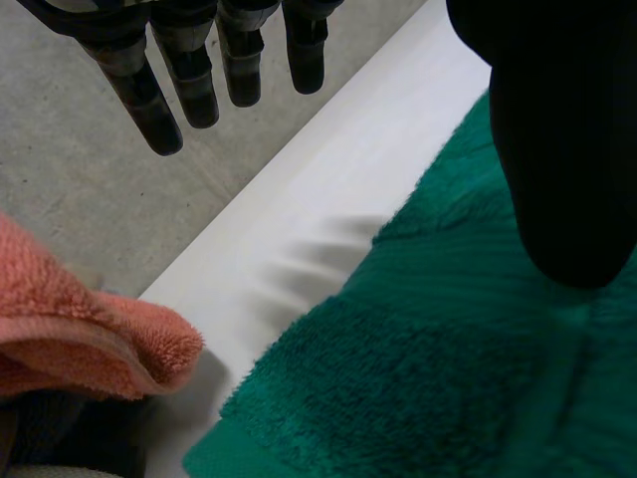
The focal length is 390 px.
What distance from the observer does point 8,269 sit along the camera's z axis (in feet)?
0.42

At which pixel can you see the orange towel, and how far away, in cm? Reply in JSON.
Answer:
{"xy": [90, 339], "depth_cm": 12.1}

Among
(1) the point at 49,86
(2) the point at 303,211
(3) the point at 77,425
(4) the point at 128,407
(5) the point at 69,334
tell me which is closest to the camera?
(5) the point at 69,334

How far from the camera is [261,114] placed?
0.57 metres

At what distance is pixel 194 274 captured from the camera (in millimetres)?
397

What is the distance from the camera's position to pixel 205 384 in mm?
213

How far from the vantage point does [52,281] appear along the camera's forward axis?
0.13 metres

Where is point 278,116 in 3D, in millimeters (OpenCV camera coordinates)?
(-62, -189, 584)

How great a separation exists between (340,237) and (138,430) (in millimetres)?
158

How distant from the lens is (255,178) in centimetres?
55.5

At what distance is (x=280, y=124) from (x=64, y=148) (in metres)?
0.28

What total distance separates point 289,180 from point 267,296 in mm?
197

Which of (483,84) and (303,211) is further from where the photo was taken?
(303,211)

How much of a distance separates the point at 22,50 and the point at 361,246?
1.506ft

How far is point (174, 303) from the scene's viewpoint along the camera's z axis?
36.7cm

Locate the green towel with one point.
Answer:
[419,378]

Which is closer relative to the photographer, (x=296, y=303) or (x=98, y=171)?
(x=296, y=303)

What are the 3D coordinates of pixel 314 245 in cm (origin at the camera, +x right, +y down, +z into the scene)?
(-0.4, 0.2, 25.6)

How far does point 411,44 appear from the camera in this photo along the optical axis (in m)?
0.52
